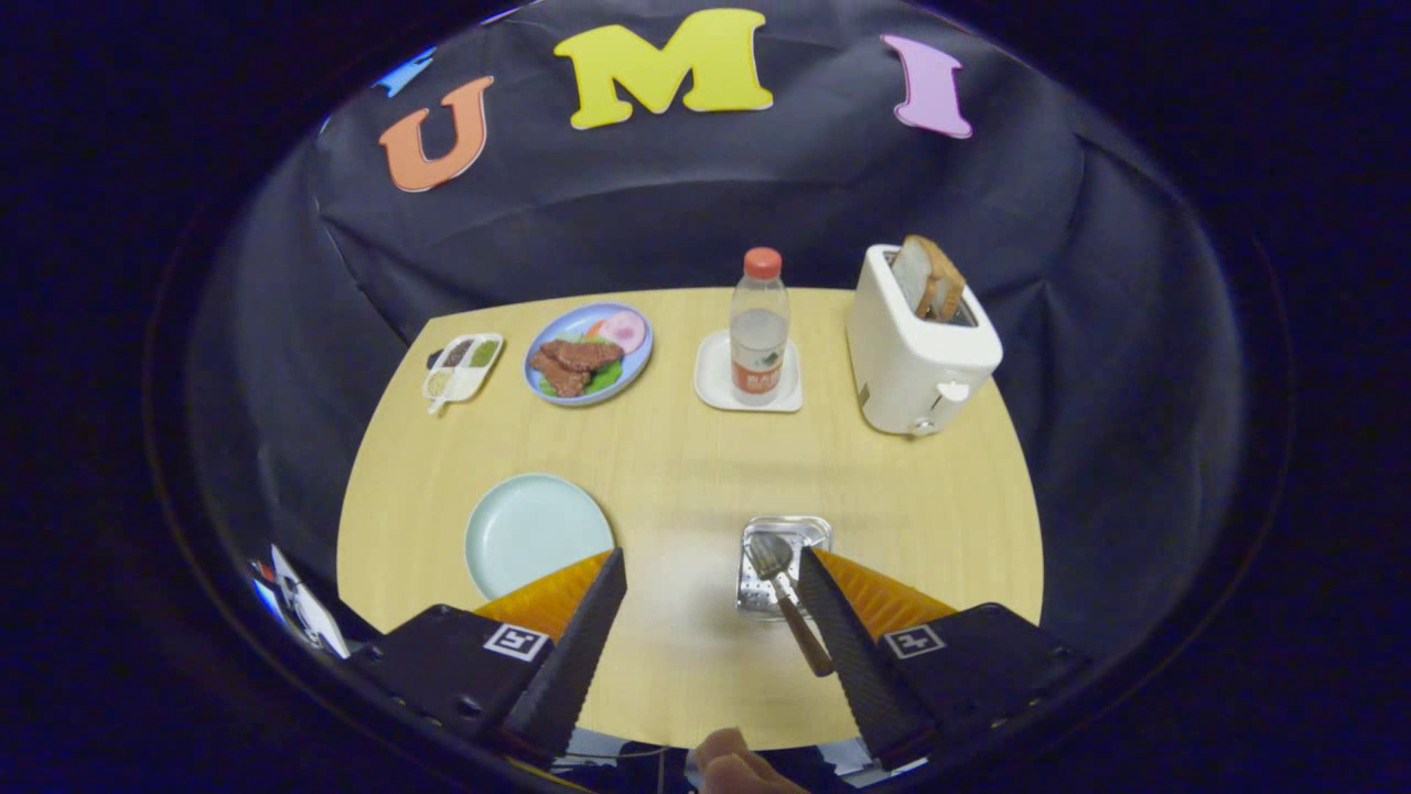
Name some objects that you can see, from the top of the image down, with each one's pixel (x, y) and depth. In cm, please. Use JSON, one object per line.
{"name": "bread slice", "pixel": [930, 283], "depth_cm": 29.5}
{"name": "plastic bottle", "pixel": [760, 311], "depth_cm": 30.2}
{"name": "blue plate", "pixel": [579, 320], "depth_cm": 54.9}
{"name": "brown meat", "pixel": [581, 357], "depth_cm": 47.2}
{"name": "white square plate", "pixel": [712, 373], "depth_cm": 47.8}
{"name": "white toaster", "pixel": [914, 375], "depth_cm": 29.4}
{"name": "brown meat", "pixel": [566, 383], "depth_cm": 45.3}
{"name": "light blue plate", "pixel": [529, 527], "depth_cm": 35.6}

